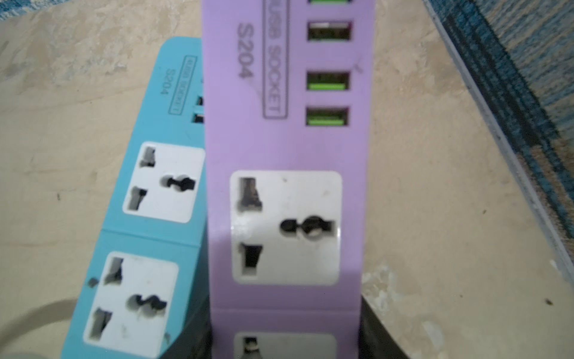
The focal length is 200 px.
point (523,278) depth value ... 11 cm
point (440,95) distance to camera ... 13 cm
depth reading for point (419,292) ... 11 cm
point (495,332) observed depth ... 10 cm
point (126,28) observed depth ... 16 cm
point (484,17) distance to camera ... 16 cm
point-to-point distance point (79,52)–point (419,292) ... 28 cm
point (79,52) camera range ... 16 cm
